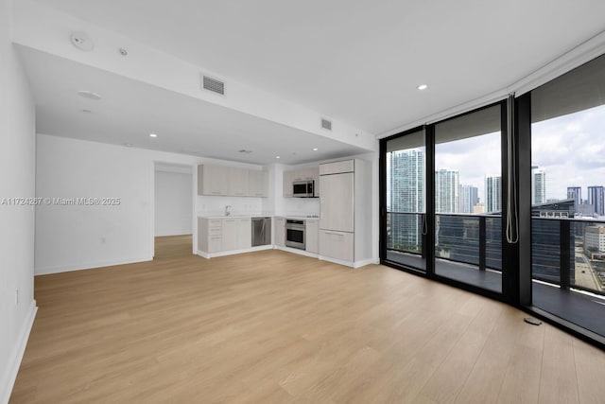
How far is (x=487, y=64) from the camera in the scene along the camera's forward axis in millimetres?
2404

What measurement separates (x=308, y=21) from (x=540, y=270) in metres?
4.08

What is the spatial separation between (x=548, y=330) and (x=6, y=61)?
4.89 m

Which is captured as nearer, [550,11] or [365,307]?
[550,11]

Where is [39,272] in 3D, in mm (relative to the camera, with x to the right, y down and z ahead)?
(-4489, 1209, 4008)

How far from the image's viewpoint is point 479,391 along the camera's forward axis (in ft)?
5.05

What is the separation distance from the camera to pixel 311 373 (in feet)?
5.57

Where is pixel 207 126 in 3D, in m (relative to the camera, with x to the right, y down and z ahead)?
(-1.38, -1.10, 3.41)

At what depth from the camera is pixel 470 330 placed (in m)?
2.29

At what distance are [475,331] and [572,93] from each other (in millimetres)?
2674

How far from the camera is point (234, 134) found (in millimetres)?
3828

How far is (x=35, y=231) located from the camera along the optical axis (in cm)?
401

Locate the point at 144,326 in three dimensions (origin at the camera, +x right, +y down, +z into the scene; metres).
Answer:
(-1.57, 1.24, 2.33)

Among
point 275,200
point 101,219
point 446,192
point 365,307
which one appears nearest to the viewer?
point 365,307

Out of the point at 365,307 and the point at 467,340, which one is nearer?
the point at 467,340

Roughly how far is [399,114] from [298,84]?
185 cm

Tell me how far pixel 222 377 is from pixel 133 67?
2.65 m

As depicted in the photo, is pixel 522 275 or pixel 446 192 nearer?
pixel 522 275

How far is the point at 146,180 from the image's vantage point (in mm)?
5121

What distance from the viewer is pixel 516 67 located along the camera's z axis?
245 cm

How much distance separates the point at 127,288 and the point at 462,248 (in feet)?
17.8

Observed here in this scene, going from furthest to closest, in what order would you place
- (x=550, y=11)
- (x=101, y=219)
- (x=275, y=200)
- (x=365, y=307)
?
(x=275, y=200) > (x=101, y=219) > (x=365, y=307) > (x=550, y=11)

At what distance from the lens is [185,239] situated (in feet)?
26.2
